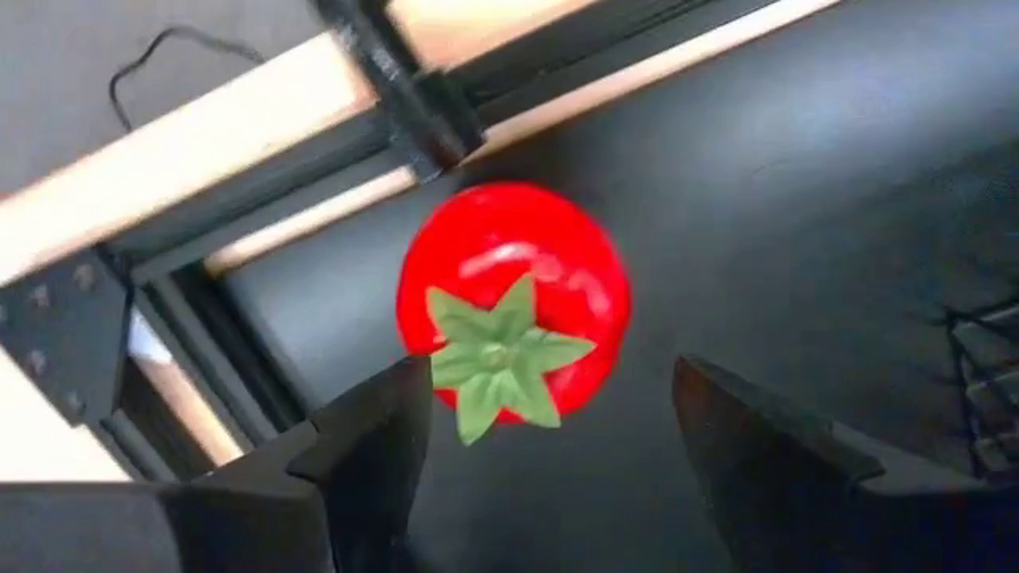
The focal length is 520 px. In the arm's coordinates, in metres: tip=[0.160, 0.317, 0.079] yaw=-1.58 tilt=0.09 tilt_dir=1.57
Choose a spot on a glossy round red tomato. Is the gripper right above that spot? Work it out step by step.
Glossy round red tomato: at (513, 311)
Spot straight below the gripper: (561, 356)
Gap right in the picture ≈ -0.011 m
Gap up in the picture ≈ 0.011 m
Picture right, in the arm's axes = (cos(yaw), sin(yaw)) = (cos(-1.58), sin(-1.58)) = (-0.009, -1.000)
Picture up, in the arm's axes = (-sin(yaw), cos(yaw)) = (1.000, -0.009)
Move = gap right * picture right + gap up * picture up = -0.011 * (-0.009, -1.000) + 0.011 * (1.000, -0.009) = (0.011, 0.011) m
Target = tip + move = (0.160, 0.317) + (0.011, 0.011) = (0.171, 0.328) m
Distance to move = sqrt(0.011^2 + 0.011^2) = 0.016 m
Lined up (within 0.02 m)? 0.016 < 0.02, so yes
